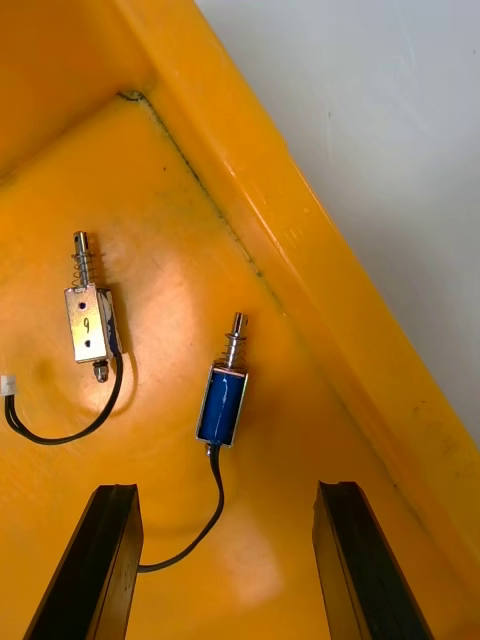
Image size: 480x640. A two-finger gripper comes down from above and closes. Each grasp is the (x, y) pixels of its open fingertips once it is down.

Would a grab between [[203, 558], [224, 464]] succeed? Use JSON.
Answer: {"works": false, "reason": "blocked"}

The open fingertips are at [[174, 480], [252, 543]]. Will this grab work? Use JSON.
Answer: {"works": true}

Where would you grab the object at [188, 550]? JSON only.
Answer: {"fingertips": [[173, 517], [223, 552]]}

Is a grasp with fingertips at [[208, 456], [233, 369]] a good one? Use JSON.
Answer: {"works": false, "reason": "too_narrow"}

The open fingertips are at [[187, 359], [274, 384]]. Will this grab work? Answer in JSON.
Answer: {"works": true}

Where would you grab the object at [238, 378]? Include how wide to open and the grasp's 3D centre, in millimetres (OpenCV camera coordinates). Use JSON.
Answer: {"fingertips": [[175, 403], [265, 423]], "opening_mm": 38, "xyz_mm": [-4, 43, 164]}

